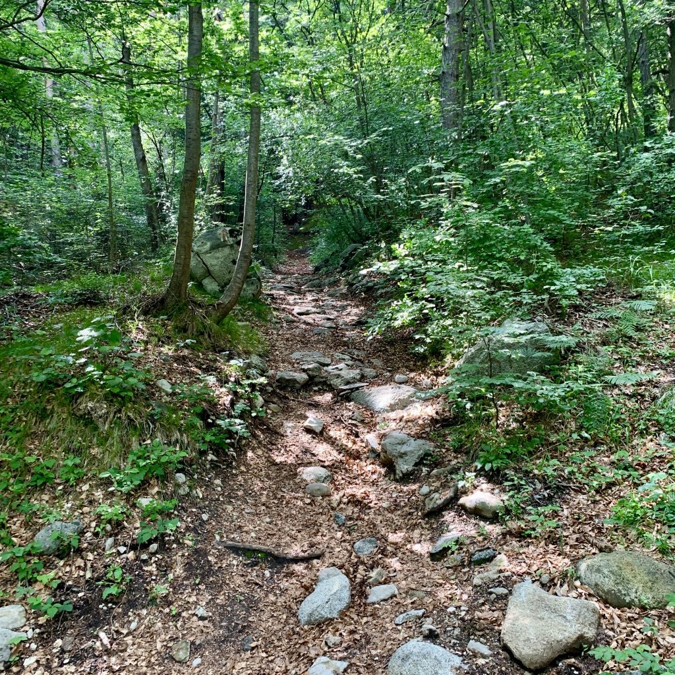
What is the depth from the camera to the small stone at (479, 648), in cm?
256.4
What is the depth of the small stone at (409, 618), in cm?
295.3
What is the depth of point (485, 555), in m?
3.25
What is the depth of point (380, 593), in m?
3.24
